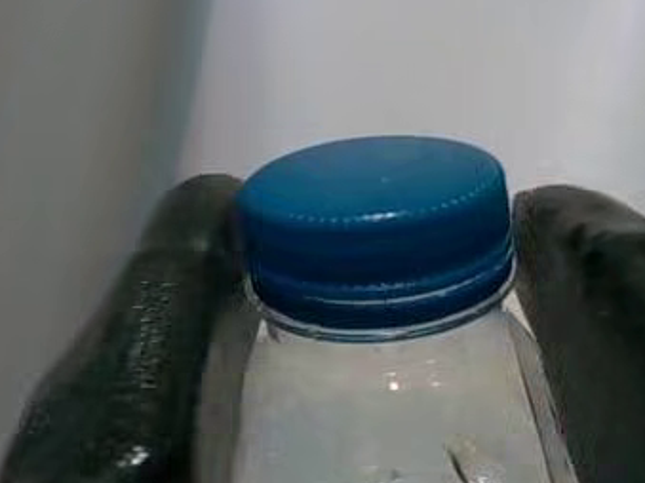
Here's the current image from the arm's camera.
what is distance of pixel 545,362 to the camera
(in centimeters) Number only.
8

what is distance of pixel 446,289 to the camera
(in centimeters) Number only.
8

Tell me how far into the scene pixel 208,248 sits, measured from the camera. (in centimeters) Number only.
8

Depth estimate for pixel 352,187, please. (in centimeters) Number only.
8

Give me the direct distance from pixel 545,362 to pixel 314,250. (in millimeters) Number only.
29

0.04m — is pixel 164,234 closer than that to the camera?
no

